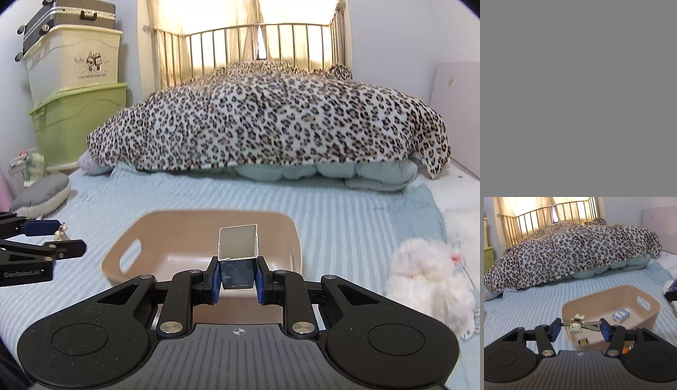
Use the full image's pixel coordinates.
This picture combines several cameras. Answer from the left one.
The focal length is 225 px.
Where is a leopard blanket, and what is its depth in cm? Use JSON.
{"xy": [270, 120], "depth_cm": 66.4}
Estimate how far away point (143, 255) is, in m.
0.416
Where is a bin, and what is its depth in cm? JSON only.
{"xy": [150, 237], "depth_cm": 43.4}
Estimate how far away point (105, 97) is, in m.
1.135
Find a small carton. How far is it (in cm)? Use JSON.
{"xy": [238, 255], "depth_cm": 11.8}
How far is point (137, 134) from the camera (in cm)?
84.2
